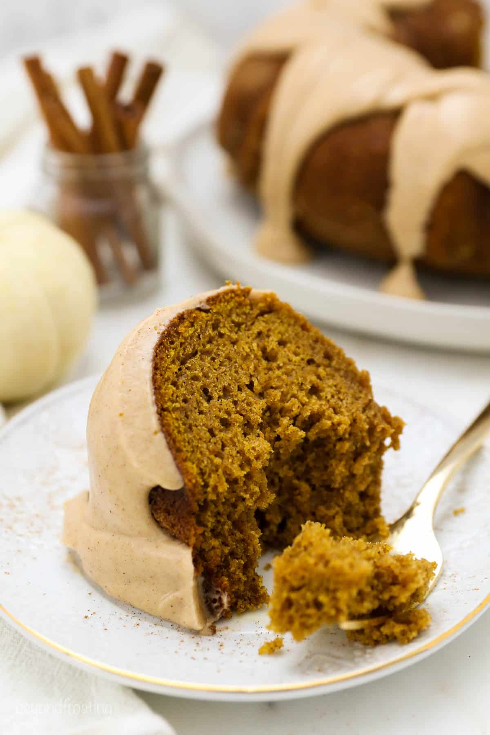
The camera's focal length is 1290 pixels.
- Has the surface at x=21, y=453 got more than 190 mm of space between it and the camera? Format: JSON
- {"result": true}
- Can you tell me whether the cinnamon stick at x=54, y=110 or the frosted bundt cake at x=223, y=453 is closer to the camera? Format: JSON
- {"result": "frosted bundt cake"}
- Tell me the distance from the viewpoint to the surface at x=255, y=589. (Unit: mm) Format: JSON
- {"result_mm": 396}
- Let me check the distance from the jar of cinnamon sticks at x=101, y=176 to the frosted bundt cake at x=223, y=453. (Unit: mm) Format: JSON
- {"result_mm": 221}
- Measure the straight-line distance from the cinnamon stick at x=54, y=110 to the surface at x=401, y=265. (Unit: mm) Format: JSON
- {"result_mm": 165}
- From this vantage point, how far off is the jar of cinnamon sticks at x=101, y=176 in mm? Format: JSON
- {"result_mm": 570}
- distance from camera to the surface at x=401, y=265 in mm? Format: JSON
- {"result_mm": 571}
